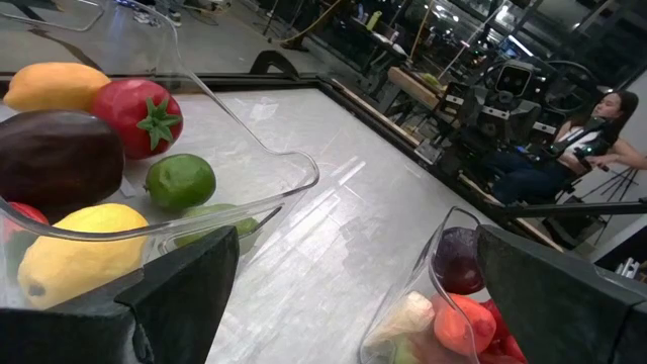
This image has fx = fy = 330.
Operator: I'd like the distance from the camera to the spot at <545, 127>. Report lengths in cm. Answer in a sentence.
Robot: From the viewpoint of this photo, the spot at <545, 127> is 50.0 cm away.
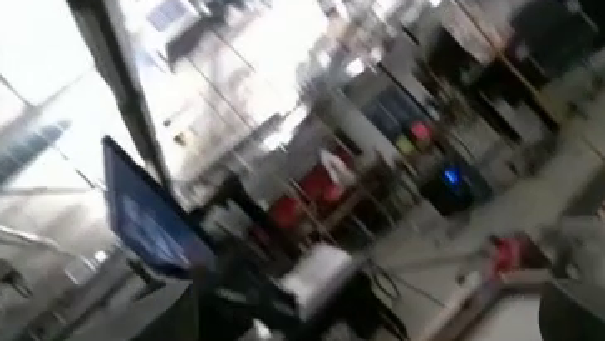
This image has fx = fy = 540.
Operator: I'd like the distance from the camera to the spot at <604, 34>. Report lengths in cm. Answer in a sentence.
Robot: From the viewpoint of this photo, the spot at <604, 34> is 514.0 cm away.
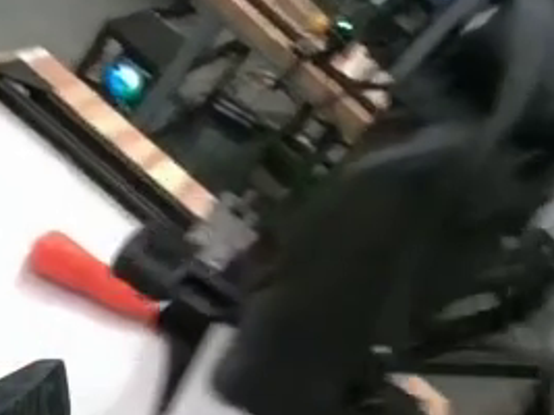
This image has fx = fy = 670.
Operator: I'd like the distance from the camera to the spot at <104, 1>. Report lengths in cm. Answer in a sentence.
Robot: From the viewpoint of this photo, the spot at <104, 1> is 421.4 cm away.
